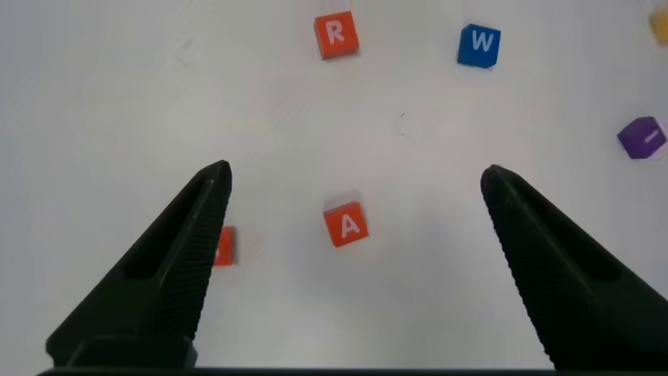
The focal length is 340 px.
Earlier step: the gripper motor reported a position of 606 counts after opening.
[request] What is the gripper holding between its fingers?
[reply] Nothing, it looks empty
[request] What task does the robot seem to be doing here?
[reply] It seems to be picking up or arranging small lettered blocks on a white surface.
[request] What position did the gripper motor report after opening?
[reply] 606 counts
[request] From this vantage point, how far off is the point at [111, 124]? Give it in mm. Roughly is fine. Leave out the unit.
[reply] 257
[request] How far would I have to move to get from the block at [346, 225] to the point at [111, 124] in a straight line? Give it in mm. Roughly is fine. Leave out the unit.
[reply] 199
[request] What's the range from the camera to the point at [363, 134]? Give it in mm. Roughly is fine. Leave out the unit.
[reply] 289
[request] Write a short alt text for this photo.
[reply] A gripper's two black fingers reach over a white surface scattered with small colorful lettered blocks.
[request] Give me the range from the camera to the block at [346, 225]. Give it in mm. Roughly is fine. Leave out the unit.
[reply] 275
